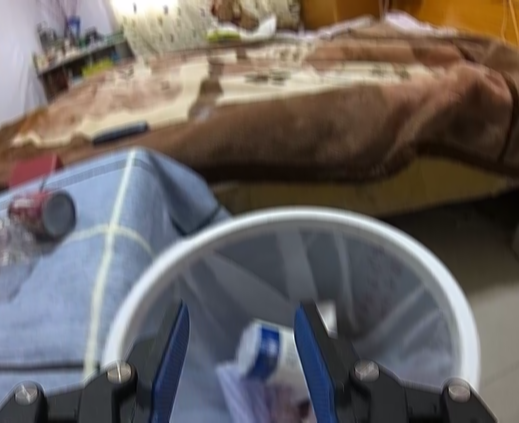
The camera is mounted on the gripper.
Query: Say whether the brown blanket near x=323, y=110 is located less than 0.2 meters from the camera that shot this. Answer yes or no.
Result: No.
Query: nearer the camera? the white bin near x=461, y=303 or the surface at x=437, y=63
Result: white bin near x=461, y=303
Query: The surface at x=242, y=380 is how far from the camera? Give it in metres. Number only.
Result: 0.24
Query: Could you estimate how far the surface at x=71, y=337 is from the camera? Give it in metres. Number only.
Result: 0.19
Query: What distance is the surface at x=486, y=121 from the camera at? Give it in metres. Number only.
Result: 0.58
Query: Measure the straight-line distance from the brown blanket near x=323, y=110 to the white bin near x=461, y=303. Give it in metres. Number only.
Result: 0.50
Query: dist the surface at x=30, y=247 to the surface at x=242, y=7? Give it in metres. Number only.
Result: 2.50
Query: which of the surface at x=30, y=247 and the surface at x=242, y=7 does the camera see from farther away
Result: surface at x=242, y=7
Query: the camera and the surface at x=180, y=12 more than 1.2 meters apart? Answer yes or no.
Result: Yes.
